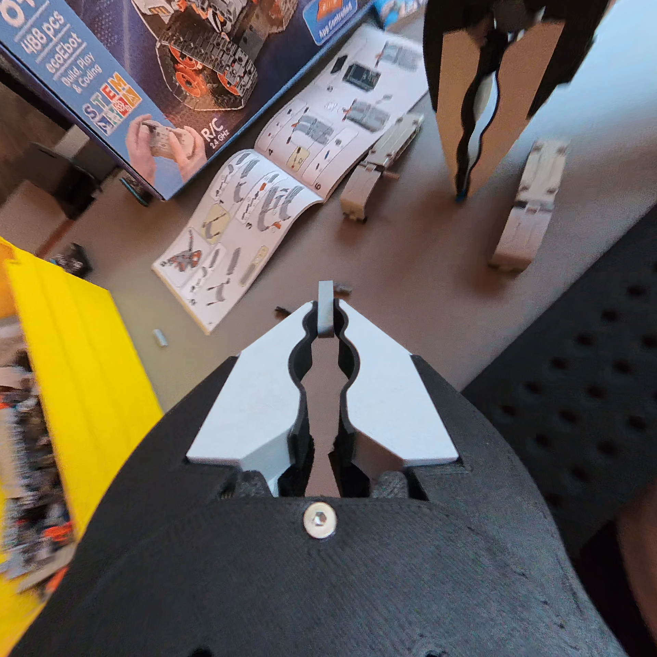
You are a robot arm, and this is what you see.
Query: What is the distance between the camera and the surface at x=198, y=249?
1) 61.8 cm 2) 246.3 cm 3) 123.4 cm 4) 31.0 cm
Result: 4
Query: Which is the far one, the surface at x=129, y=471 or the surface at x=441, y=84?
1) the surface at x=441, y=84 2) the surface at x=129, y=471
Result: 1
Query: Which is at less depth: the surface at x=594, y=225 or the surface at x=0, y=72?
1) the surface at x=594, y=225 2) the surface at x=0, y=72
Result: 1
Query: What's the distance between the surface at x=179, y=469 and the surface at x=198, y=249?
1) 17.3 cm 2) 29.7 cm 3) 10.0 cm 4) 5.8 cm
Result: 2
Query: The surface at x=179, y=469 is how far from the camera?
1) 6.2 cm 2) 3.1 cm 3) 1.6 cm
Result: 1
